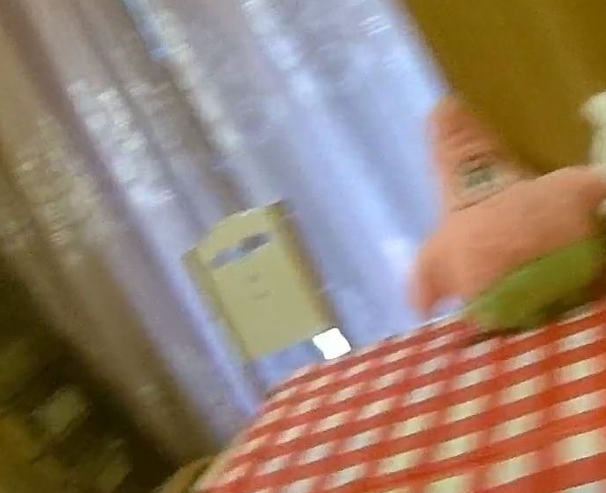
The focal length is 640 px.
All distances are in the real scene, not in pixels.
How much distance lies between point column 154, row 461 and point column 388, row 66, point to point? 5.4 feet
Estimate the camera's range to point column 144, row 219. 6.5 feet
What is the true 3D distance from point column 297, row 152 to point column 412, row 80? 1.2 feet
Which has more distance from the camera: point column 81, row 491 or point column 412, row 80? point column 81, row 491
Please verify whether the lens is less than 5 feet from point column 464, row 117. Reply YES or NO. YES
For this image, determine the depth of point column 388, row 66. 5.1 feet
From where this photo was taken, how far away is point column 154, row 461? 7.6 feet
